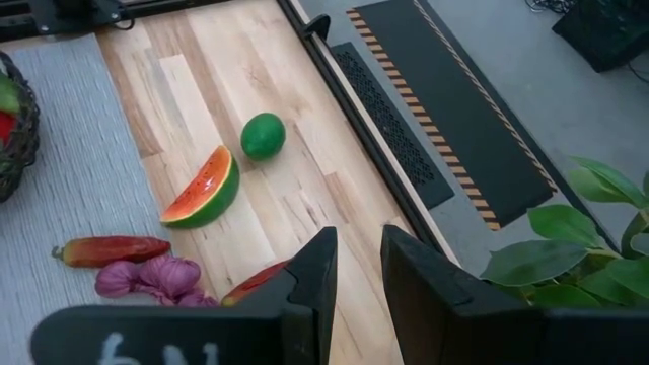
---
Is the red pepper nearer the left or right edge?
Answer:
left
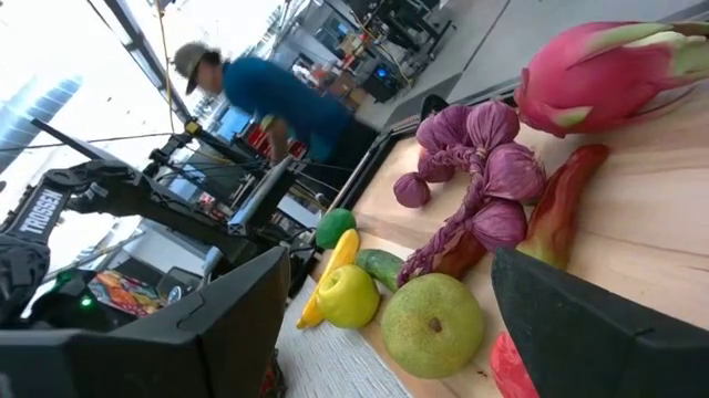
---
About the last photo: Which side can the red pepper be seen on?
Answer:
right
